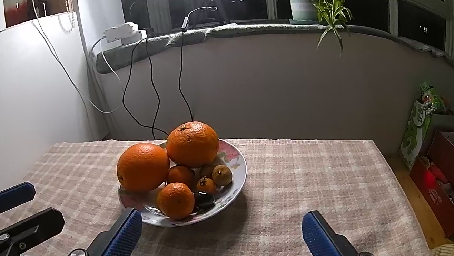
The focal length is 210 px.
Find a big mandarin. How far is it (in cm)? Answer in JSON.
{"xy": [143, 166], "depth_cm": 24.0}
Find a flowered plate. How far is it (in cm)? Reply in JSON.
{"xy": [229, 155], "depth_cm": 30.4}
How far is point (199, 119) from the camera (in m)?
0.682
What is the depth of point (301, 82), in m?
0.563
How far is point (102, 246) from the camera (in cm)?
7.4
